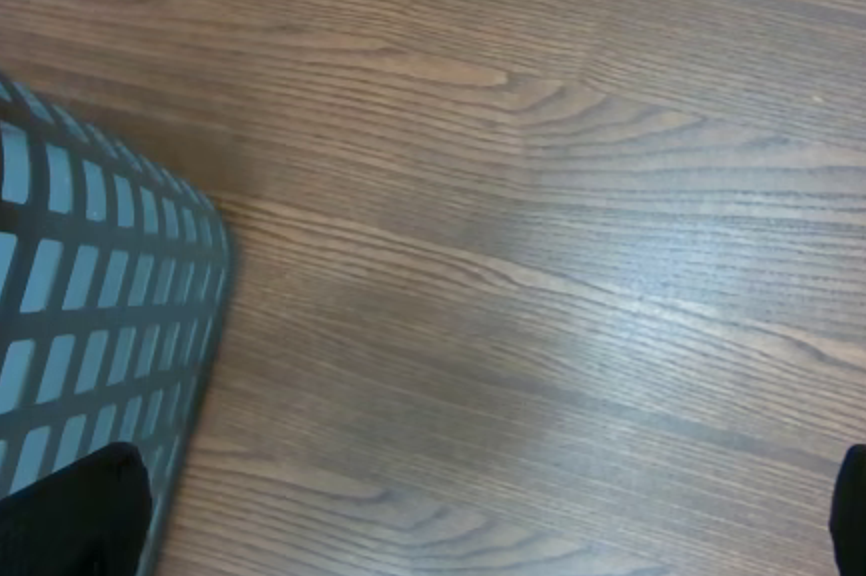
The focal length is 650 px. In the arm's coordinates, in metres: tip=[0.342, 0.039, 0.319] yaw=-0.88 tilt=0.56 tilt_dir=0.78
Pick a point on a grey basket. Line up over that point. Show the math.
Grey basket: at (67, 253)
Spot straight below the gripper: (505, 354)
Gap right in the picture ≈ -0.156 m
Gap up in the picture ≈ 0.045 m
Picture right, in the arm's axes = (cos(yaw), sin(yaw)) = (cos(-0.88), sin(-0.88)) = (0.637, -0.771)
Picture up, in the arm's axes = (-sin(yaw), cos(yaw)) = (0.771, 0.637)
Move = gap right × picture right + gap up × picture up = -0.156 × (0.637, -0.771) + 0.045 × (0.771, 0.637) = (-0.065, 0.149) m
Goal = tip + move = (0.342, 0.039) + (-0.065, 0.149) = (0.277, 0.188) m
Length of the move = √((-0.065)² + 0.149²) = 0.163 m
Lined up before moving (within 0.02 m)? 0.163 ≥ 0.02, so no
